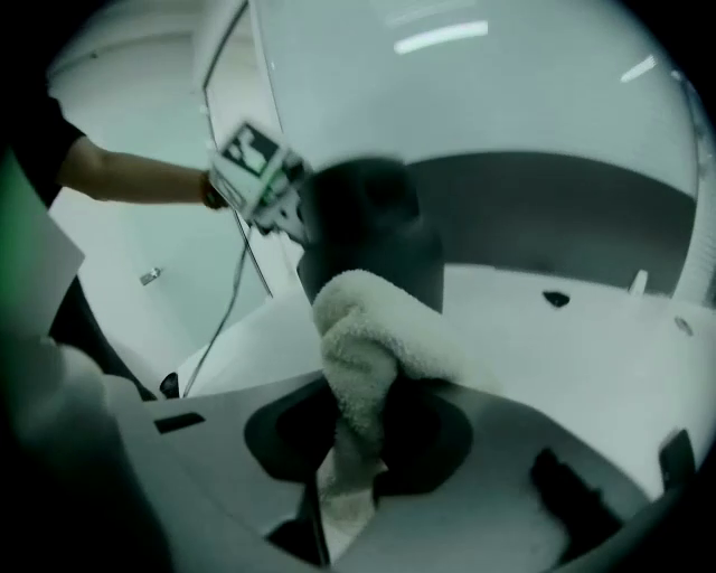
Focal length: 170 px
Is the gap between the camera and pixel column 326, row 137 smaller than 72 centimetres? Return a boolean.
True
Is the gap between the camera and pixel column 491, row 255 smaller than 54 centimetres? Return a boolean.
True
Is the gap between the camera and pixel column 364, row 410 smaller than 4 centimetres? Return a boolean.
False
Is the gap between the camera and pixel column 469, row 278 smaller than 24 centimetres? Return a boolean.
False
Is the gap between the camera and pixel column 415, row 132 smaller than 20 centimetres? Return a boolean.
False
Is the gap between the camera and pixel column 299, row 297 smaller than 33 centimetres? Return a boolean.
False
